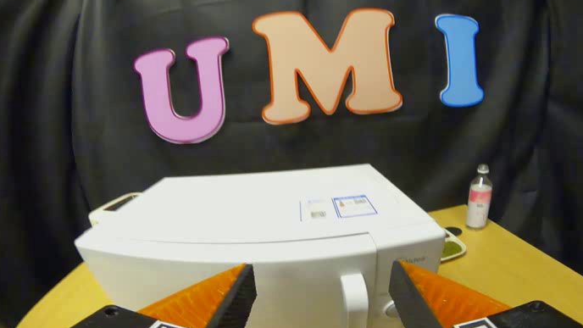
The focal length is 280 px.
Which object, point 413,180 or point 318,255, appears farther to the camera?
point 413,180

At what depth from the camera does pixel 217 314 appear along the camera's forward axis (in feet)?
0.316

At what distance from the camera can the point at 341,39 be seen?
61.2 centimetres

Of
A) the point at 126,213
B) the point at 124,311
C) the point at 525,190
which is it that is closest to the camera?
the point at 124,311

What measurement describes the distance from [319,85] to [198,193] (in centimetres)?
42.1

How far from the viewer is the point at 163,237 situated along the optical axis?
0.265 metres

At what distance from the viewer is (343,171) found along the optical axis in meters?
0.460

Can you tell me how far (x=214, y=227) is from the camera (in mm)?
289

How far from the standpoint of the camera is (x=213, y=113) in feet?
2.311

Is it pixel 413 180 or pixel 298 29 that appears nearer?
pixel 298 29

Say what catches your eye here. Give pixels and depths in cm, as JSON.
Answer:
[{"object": "stiff door handle", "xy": [355, 312], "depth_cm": 21.7}]

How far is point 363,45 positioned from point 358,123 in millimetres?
232

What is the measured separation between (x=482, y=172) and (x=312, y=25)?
61.2cm

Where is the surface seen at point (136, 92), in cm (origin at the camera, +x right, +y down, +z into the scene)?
(-48.2, -23.6, 71.1)

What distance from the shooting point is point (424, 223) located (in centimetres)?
24.8

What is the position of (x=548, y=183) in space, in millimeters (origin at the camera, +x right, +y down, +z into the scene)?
(912, 102, 641)

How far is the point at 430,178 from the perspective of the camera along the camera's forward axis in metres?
0.712

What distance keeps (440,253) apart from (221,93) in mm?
648
